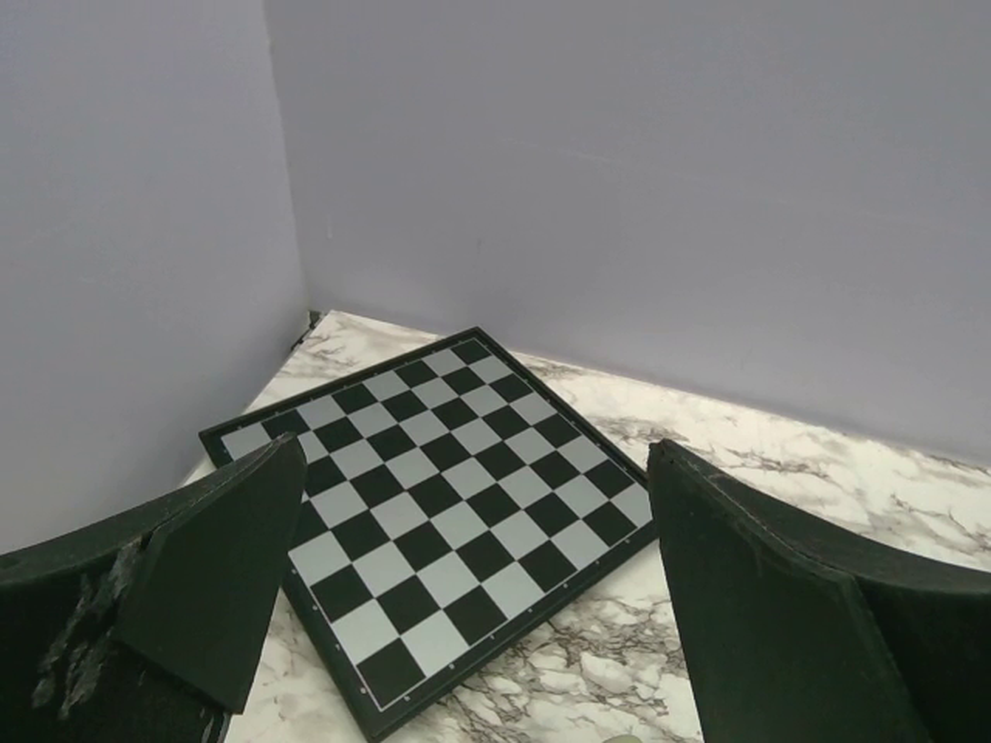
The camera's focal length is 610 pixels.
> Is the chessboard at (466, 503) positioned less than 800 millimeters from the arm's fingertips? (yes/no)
Yes.
